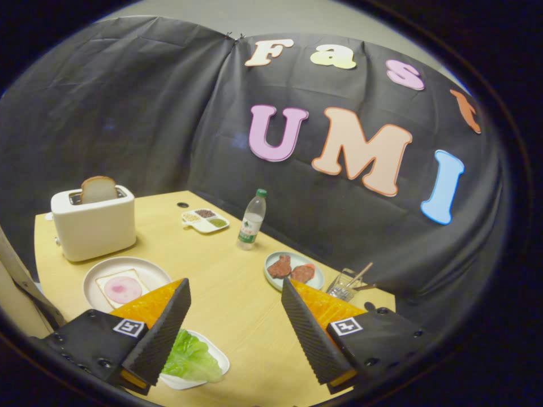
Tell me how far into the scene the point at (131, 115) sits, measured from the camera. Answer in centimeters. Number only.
61.0

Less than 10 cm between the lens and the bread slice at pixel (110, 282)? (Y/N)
N

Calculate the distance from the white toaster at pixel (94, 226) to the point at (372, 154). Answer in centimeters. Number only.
87.7

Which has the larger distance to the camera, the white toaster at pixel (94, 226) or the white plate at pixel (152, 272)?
white plate

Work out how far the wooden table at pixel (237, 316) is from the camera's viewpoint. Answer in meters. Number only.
0.330

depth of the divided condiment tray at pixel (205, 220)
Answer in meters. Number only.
0.666

